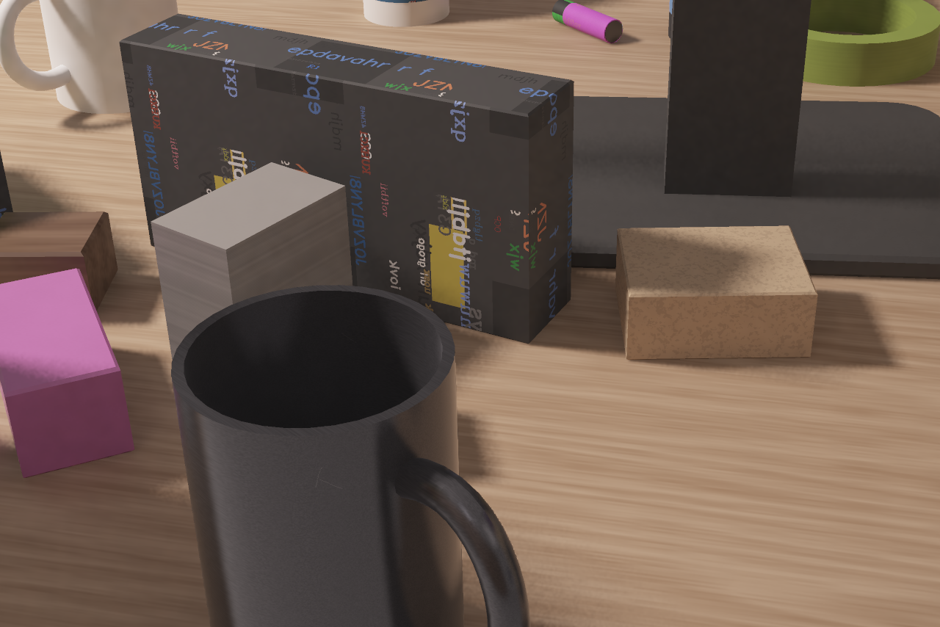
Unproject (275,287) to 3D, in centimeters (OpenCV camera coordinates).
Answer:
(-7.0, -0.9, 50.1)

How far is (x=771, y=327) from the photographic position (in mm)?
511

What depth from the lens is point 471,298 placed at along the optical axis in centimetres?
53.3

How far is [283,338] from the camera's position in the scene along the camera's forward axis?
1.216 feet

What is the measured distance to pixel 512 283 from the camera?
520 mm

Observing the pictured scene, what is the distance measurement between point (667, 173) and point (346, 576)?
0.329 metres

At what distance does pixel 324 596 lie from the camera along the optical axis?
1.094ft

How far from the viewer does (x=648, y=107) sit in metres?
0.705

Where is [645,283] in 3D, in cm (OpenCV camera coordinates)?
(6.4, -1.1, 51.2)

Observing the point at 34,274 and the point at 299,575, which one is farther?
the point at 34,274

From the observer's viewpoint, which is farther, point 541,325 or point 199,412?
point 541,325

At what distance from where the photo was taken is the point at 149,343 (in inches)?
21.17

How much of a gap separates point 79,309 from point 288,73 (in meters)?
0.117

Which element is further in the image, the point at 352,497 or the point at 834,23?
the point at 834,23

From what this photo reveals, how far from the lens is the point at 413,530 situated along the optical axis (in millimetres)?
335

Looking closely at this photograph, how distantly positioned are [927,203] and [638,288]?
0.559 ft

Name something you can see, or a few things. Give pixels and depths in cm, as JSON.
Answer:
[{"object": "box", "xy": [714, 293], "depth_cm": 50.5}]

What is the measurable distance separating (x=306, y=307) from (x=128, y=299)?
22.1cm
